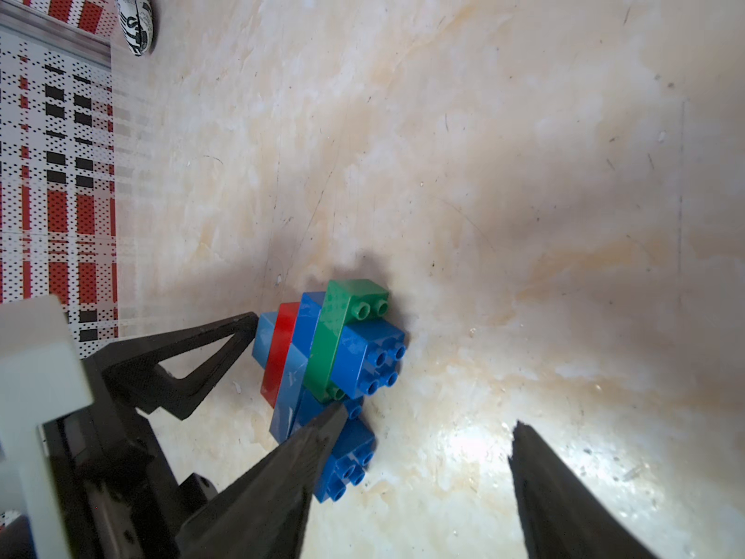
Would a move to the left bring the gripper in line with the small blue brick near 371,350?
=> yes
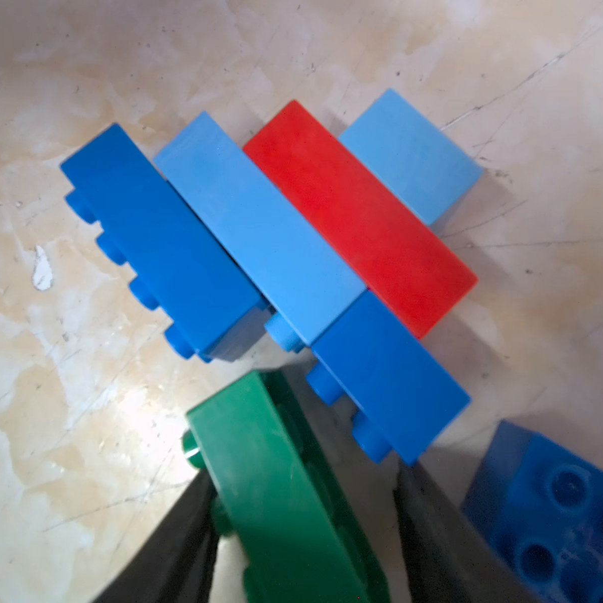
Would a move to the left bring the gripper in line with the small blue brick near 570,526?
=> no
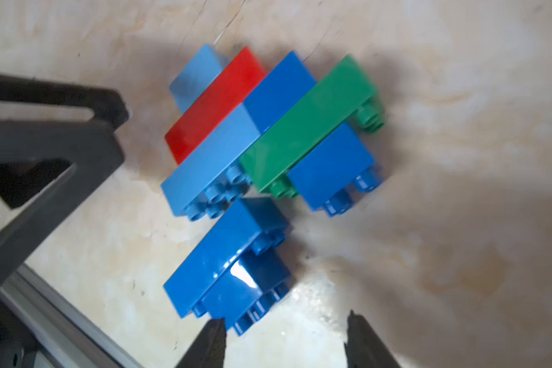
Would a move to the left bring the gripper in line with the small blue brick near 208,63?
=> yes
